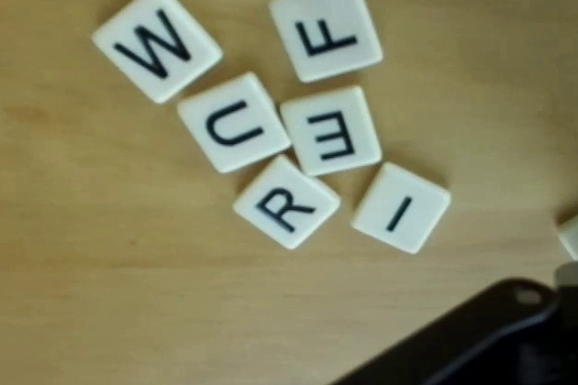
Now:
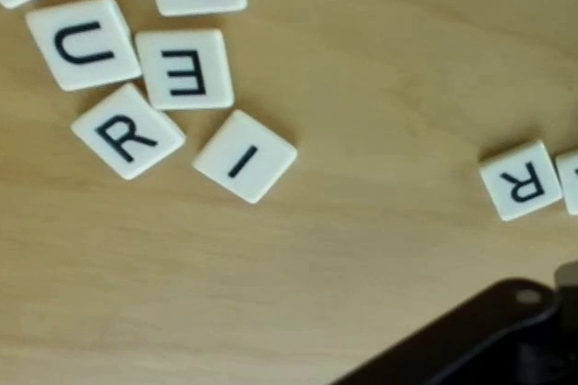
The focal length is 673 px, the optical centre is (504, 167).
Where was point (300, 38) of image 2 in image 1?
[439, 79]
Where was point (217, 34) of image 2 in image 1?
[358, 90]
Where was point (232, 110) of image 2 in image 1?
[382, 164]
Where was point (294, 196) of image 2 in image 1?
[453, 239]
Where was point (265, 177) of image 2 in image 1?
[423, 225]
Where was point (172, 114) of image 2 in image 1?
[325, 178]
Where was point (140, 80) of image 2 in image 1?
[291, 150]
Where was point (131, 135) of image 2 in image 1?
[289, 205]
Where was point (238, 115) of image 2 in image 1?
[388, 168]
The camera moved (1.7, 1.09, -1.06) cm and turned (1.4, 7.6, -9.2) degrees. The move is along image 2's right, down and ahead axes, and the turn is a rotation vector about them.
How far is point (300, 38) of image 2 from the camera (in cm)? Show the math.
In image 1: (439, 79)
Lens distortion: small
Corrected for the turn = (439, 79) rotated by (-1.4, -7.6, 9.2) degrees = (362, 77)
Disparity in x = 362 - 300 = 62 px
Pixels from centre = 362 - 504 = -142 px
Depth = (focal length × move right - pixels from centre × move ahead) / disparity = (673 × 1.7 - (-142) × (-1.06)) / 62 = (1144.1 - 150.52) / 62 = 993.58 / 62 = 16.0 cm
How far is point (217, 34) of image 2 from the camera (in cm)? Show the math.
In image 1: (358, 90)
Lens distortion: small
Corrected for the turn = (358, 90) rotated by (-1.4, -7.6, 9.2) degrees = (276, 74)
Disparity in x = 276 - 217 = 59 px
Pixels from centre = 276 - 504 = -228 px
Depth = (focal length × move right - pixels from centre × move ahead) / disparity = (673 × 1.7 - (-228) × (-1.06)) / 59 = (1144.1 - 241.68) / 59 = 902.42 / 59 = 15.3 cm
